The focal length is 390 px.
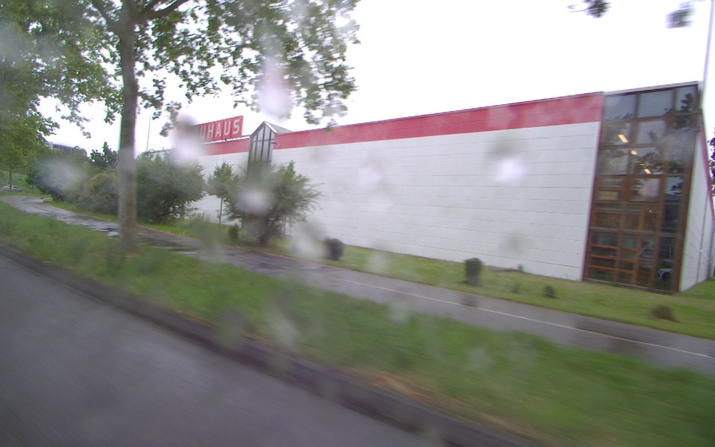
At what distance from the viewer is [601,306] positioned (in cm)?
1125

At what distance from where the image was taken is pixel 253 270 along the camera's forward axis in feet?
33.9

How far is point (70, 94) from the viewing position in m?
18.5

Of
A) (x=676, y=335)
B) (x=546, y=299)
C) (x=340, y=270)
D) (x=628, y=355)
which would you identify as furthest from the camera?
(x=340, y=270)

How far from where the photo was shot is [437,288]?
37.6 feet

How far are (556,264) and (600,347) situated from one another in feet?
49.9

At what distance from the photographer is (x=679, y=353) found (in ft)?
22.8

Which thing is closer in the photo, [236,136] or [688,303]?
[688,303]

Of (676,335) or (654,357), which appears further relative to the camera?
(676,335)

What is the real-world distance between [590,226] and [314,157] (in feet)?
69.9

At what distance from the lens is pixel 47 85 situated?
2020 centimetres

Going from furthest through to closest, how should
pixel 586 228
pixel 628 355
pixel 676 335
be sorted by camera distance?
pixel 586 228
pixel 676 335
pixel 628 355

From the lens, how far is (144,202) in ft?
79.1

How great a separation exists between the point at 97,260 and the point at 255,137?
1310 inches

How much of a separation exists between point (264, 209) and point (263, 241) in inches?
73.7

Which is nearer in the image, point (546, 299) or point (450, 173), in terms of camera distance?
point (546, 299)

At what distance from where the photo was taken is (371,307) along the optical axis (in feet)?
25.2

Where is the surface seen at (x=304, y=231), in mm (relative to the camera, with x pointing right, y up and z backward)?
(-4499, -675, -33289)

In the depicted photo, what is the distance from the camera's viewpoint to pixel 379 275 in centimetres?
1274

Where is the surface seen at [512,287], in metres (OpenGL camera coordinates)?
(5.14, -2.04, -13.06)

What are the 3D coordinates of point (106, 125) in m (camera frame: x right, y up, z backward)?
(-13.98, 5.22, -21.89)

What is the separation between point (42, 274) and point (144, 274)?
2.02 m

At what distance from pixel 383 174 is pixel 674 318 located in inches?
775
